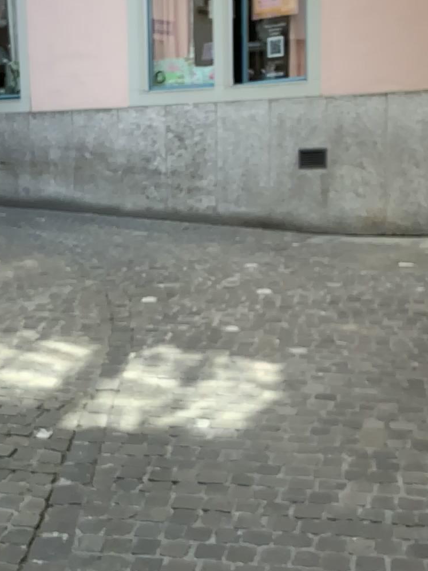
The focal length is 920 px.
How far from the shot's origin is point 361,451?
137 inches

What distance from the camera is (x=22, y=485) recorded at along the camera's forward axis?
3256mm

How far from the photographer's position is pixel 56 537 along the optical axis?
2893mm

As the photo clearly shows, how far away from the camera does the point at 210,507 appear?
308 centimetres

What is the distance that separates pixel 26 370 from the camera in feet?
14.8

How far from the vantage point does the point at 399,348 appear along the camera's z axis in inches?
187

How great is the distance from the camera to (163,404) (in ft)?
13.3

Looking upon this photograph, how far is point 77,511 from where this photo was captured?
121 inches

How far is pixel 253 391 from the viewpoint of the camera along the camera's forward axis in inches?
165
